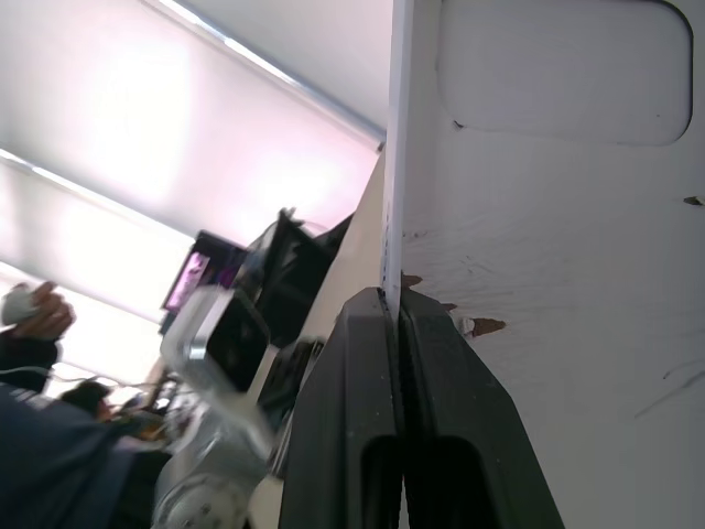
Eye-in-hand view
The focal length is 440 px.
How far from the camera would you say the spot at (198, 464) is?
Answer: 26.5 centimetres
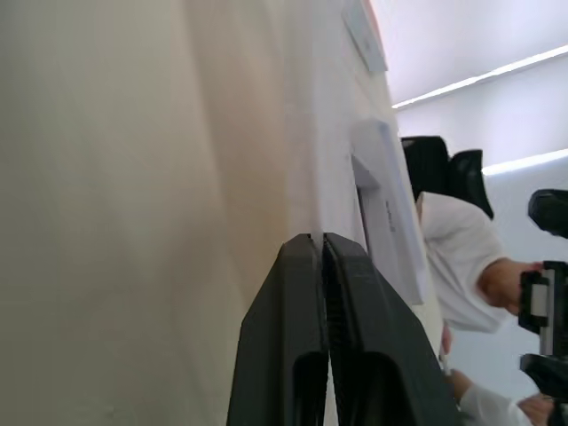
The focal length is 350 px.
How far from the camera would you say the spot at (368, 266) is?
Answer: 7.5 centimetres
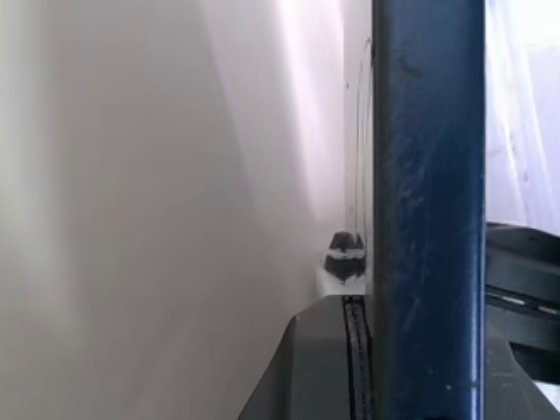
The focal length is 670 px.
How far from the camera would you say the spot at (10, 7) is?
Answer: 9.9 centimetres
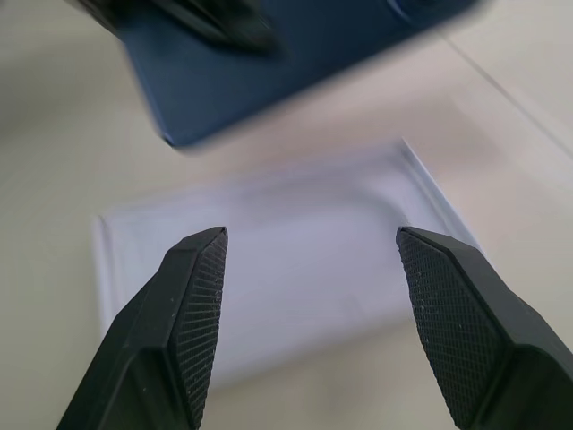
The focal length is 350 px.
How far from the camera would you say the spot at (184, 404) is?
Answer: 6.4 centimetres
